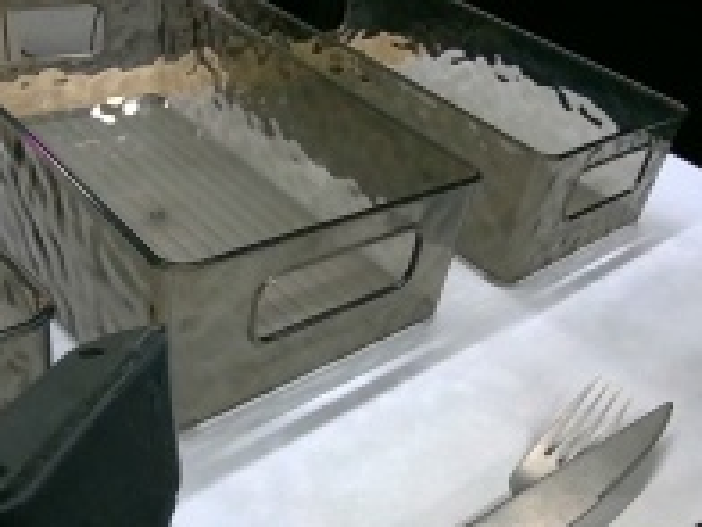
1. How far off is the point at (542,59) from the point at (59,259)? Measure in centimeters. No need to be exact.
The distance is about 35 cm.
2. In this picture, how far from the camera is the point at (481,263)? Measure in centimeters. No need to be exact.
I'd say 40 cm.
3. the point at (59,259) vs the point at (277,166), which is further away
The point at (277,166).
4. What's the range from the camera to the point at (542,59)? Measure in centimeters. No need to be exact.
Roughly 52 cm from the viewpoint.
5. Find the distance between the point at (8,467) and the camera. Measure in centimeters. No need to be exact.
7 cm from the camera.
